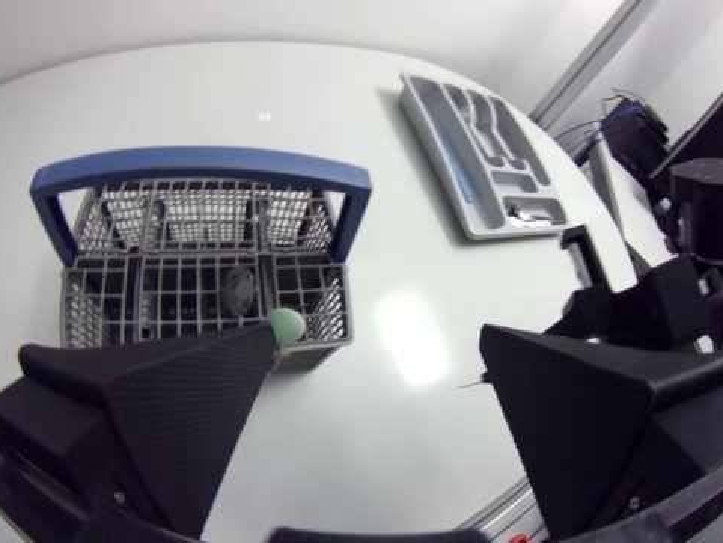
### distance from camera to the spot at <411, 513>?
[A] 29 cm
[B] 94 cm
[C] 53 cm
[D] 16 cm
A

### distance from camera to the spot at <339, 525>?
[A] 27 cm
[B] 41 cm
A

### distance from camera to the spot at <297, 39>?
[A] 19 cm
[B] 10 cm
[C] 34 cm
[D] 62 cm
D

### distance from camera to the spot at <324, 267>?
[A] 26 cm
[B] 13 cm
A

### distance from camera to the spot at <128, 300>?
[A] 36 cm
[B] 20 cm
B

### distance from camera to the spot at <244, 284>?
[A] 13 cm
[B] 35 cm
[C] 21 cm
C

